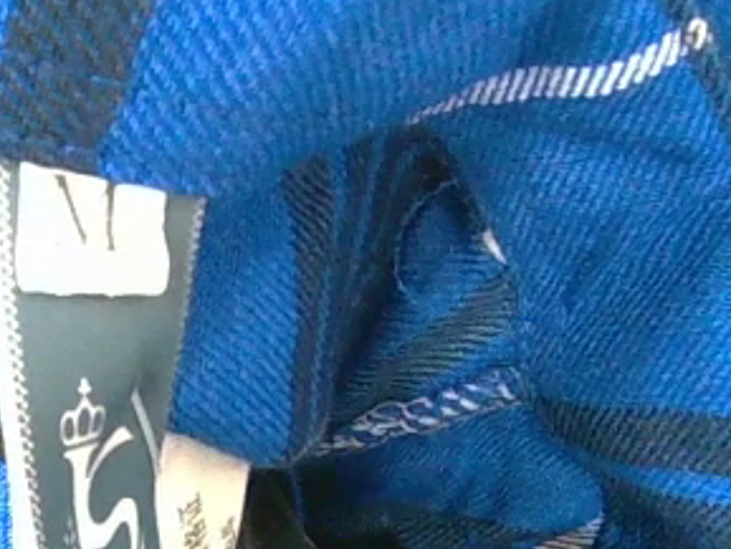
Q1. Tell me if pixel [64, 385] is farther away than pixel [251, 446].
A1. no

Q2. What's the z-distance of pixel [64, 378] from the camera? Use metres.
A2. Estimated at 0.070 m.

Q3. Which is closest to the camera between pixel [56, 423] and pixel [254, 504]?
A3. Looks like pixel [56, 423].

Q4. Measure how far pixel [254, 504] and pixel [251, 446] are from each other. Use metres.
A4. It comes to 0.024 m.

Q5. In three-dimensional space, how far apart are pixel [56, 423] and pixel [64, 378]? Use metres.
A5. That's roughly 0.003 m.

